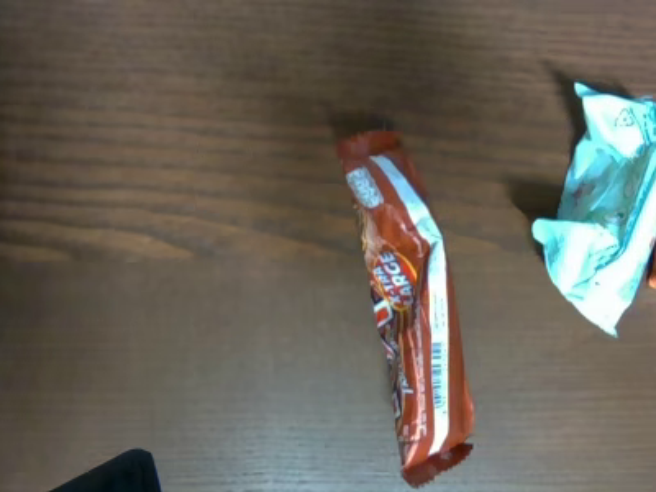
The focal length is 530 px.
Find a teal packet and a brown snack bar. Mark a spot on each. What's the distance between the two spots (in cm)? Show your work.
Teal packet: pixel (627, 163), depth ≈ 25.6 cm
Brown snack bar: pixel (405, 256), depth ≈ 25.6 cm
Difference across the image ≈ 11.6 cm
Depth difference = 25.6 - 25.6 = 0.0 cm
Total distance = √(difference across the image² + depth difference²) = √(11.6² + 0.0²) = 11.6 cm
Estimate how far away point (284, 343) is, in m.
0.276
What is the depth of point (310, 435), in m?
0.276
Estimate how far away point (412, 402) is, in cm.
24.6
